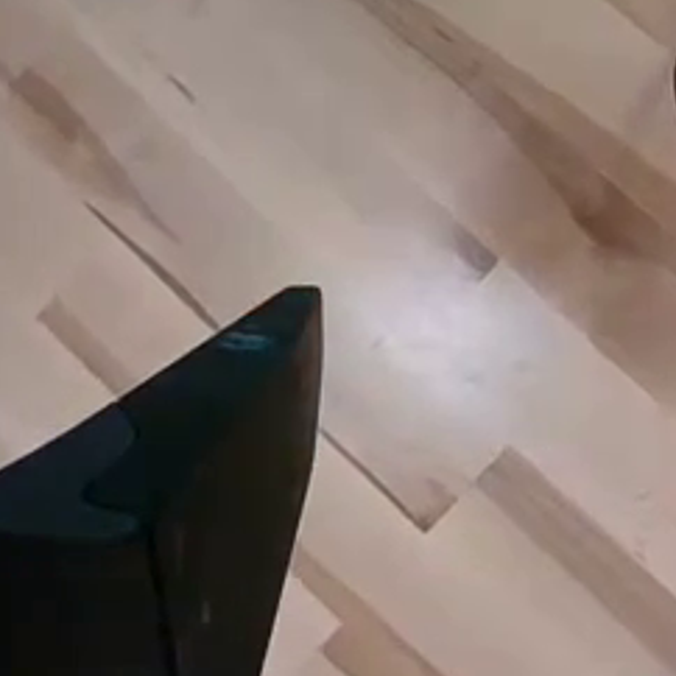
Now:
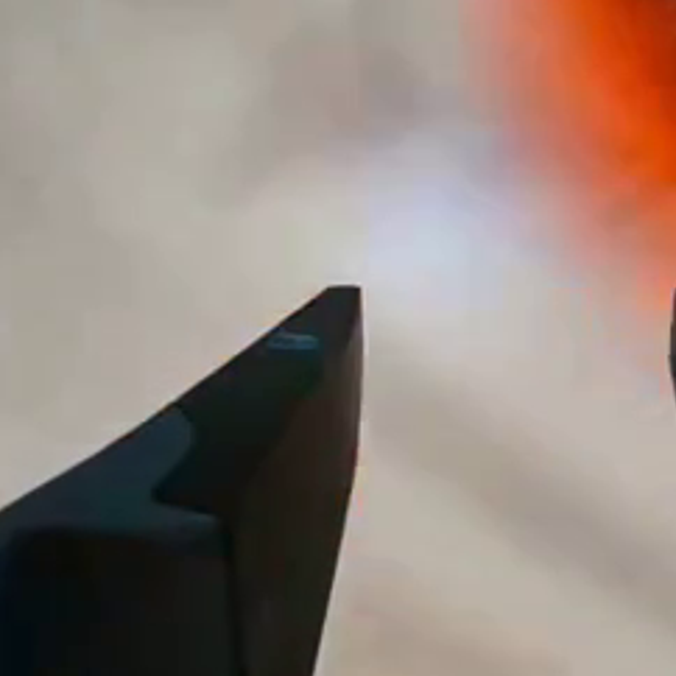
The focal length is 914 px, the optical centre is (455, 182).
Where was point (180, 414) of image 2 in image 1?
on the gripper
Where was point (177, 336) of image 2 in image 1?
[374, 402]
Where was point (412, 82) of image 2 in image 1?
out of view
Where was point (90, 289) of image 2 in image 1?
hidden
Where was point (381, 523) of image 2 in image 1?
[551, 644]
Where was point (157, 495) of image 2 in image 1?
on the gripper
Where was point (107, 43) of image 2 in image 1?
[371, 92]
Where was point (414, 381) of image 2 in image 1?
[619, 495]
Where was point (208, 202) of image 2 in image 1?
[439, 269]
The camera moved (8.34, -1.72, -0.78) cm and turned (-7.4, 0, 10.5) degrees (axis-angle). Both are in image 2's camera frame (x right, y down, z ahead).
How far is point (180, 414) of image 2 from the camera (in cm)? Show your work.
Match in image 1: it moves with the camera, so can't triangulate
Depth by eye ≈ 7.3 cm
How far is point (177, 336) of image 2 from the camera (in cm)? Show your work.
Match in image 1: (374, 402)
Lens distortion: small
Without the rotation = (374, 402) rotated by (7.4, 0, -10.5) degrees = (406, 292)
Parallax in x = 406 − 177 = 229 px
Pixels from centre = 406 − 455 = -49 px
Depth = (focal length × move right − pixels from centre × move ahead) ÷ parallax = (914 × 8.34 − (-49) × (-0.78)) ÷ 229 = (7622.76 − 38.22) ÷ 229 = 7584.54 ÷ 229 = 33.1 cm
